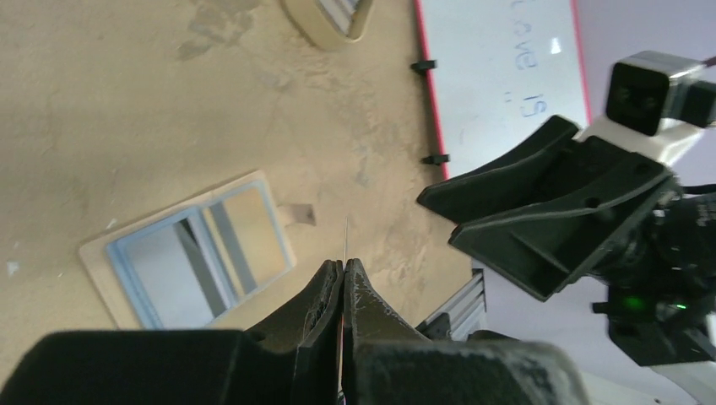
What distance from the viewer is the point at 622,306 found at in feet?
0.948

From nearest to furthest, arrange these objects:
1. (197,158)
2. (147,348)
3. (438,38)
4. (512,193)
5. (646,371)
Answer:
(147,348)
(512,193)
(197,158)
(438,38)
(646,371)

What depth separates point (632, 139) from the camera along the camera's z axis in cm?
22.9

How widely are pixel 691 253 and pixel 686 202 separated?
0.116 feet

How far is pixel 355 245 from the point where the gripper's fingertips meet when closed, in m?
0.312

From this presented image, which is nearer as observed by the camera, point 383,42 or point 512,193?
point 512,193

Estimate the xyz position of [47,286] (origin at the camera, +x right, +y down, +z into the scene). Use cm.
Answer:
(-19.2, 4.9, 21.8)

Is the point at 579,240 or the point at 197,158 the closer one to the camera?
the point at 579,240

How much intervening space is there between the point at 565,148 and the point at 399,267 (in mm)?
336

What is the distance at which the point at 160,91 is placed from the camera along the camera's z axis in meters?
0.274

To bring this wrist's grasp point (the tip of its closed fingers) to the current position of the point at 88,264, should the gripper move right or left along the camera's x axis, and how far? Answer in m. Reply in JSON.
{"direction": "left", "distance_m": 0.172}

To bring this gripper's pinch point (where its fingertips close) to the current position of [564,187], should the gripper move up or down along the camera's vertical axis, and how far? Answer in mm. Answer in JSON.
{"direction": "up", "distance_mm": 37}

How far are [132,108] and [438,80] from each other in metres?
0.460

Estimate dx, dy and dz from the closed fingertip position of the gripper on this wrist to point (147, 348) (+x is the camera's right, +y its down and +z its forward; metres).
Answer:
(-0.011, -0.012, -0.117)

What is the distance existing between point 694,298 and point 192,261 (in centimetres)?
38.4

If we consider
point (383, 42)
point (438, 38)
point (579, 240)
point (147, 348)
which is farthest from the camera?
point (438, 38)

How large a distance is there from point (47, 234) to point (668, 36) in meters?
0.805

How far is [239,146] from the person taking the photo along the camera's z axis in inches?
12.97

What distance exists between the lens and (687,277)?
10.25 inches

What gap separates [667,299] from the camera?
27.4 centimetres

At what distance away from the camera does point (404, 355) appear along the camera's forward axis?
0.032 meters

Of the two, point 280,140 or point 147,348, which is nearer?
point 147,348

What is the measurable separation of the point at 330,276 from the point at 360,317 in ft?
0.115

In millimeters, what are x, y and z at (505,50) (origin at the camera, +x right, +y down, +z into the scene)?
(242, -266, 615)

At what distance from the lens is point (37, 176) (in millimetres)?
216

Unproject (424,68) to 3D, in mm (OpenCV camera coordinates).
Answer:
(97, -218, 575)

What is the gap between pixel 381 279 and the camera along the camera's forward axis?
50.4cm
